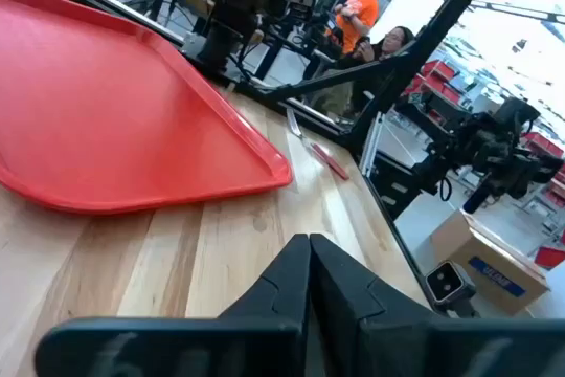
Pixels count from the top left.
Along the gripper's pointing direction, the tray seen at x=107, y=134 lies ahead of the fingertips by 25.8 cm.
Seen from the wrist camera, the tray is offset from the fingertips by 19.4 cm left.
